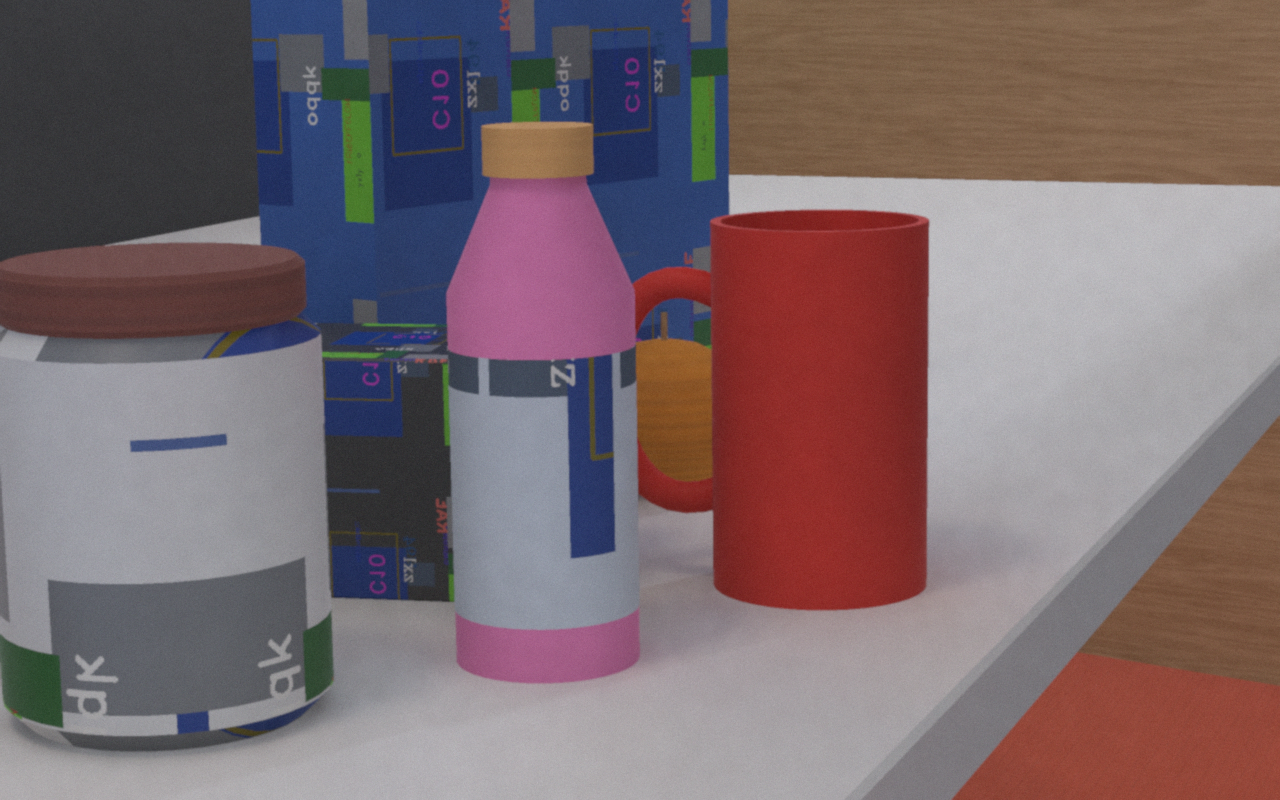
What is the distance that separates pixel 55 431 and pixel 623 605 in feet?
0.538

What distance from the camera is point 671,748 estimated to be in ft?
1.967

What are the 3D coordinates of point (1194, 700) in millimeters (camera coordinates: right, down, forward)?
(788, 427, 3455)

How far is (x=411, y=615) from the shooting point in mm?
726

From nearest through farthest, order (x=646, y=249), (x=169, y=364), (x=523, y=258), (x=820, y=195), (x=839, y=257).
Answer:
(x=169, y=364), (x=523, y=258), (x=839, y=257), (x=646, y=249), (x=820, y=195)

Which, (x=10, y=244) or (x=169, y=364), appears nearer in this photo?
(x=169, y=364)

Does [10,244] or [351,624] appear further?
[10,244]

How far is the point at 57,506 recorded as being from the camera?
58.9cm

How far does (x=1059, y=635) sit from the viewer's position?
2.469ft

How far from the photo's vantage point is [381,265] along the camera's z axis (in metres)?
0.815

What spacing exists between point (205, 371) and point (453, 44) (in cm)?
27.6

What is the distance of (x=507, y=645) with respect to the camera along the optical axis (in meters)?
0.655

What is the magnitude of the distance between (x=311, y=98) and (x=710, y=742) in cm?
31.3

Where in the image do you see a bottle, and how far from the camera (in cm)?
[543,421], 64.3 cm

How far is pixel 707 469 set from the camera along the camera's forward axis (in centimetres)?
87.2

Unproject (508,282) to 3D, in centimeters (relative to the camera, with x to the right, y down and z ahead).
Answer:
(-3.5, -3.1, 64.0)

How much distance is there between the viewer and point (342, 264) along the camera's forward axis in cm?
82.2

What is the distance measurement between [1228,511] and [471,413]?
3016mm
